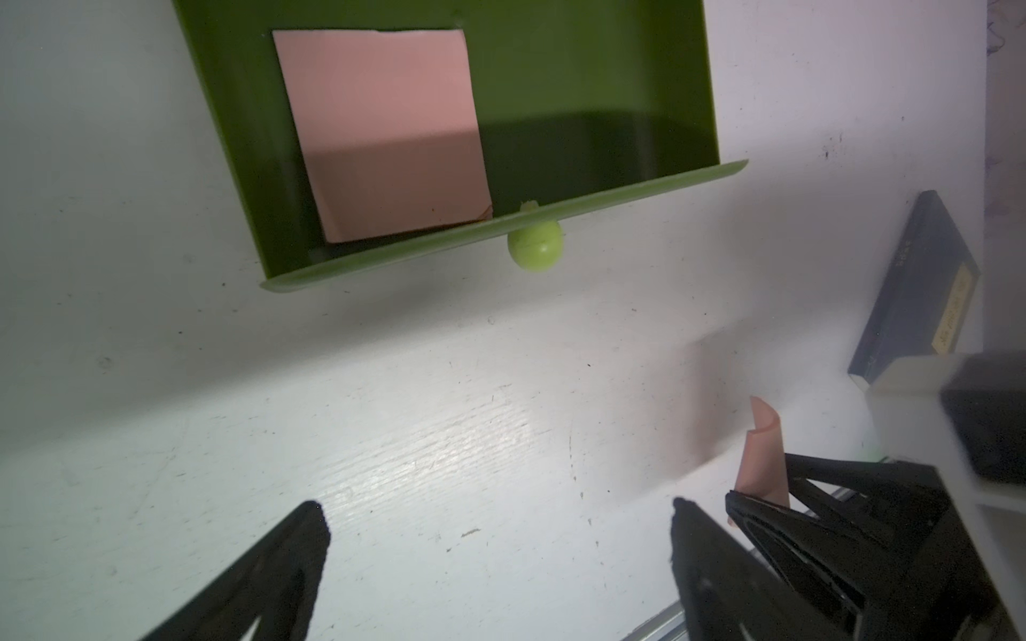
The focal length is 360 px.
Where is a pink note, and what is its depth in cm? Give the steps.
Pixel: (379, 90)
Endpoints: (298, 138), (474, 109)
Apparent span = sqrt((474 - 298)^2 + (138 - 109)^2) = 178 px
True span ≈ 7.8 cm
Depth = focal length * true span / apparent span = 360 * 7.8 / 178 = 15.8 cm
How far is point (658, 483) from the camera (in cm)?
24.4
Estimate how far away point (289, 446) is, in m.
0.16
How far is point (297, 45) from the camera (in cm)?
14.5
